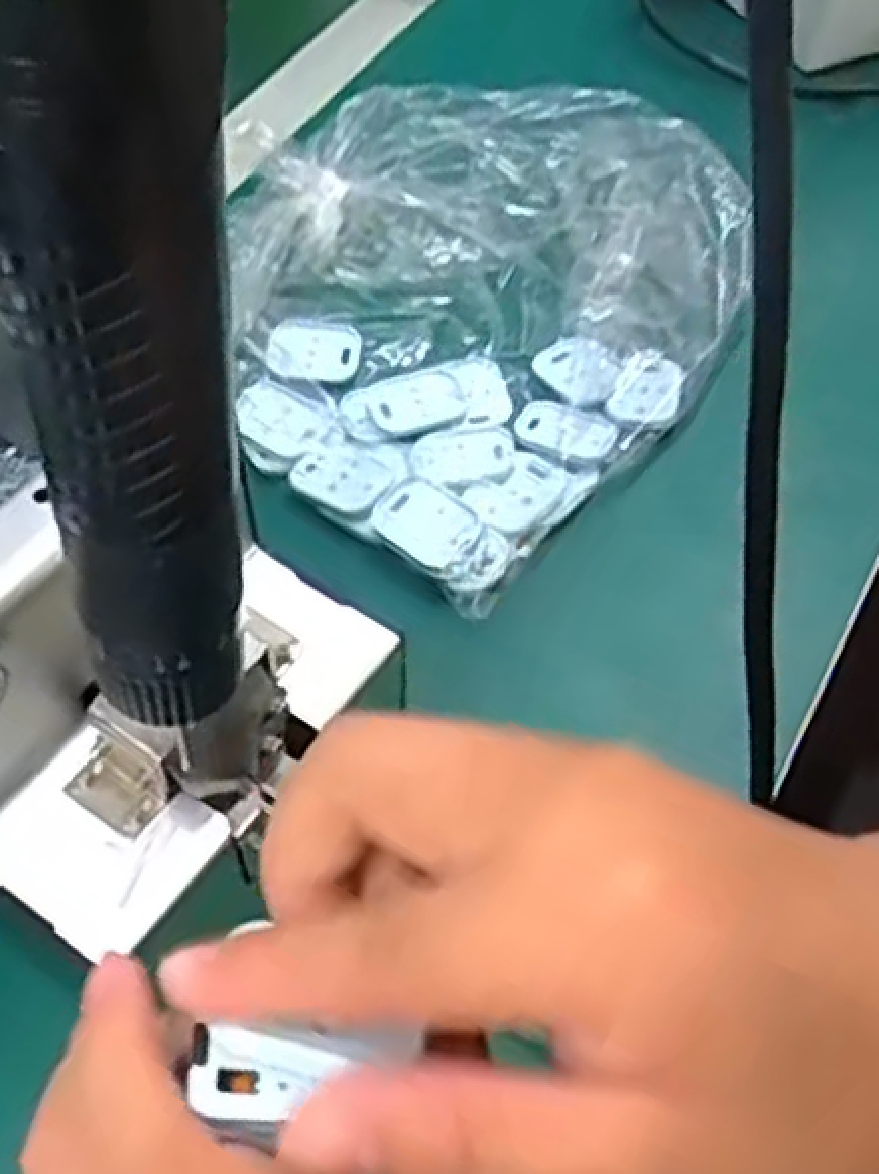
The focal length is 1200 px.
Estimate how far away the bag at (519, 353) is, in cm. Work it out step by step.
Edges: (486, 88), (486, 617)
Physical span ≈ 23.1 cm
Span in pixels = 617 - 88 = 529 px
Distance = focal length * physical span / span in pixels = 1200 * 23.1 / 529 = 52.4 cm
